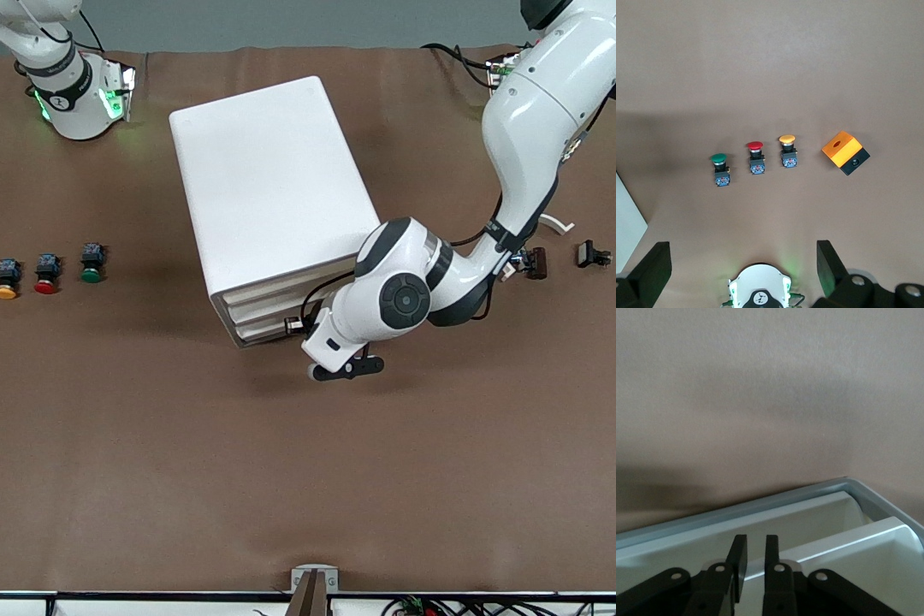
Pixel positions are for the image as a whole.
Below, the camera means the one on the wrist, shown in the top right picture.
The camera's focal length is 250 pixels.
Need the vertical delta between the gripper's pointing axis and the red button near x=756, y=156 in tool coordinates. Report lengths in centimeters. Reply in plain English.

About 0.3 centimetres up.

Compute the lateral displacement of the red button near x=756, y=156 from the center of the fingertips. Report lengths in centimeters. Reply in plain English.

I'd say 0.6 centimetres to the right.

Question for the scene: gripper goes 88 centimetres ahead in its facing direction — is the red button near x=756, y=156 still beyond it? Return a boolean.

false

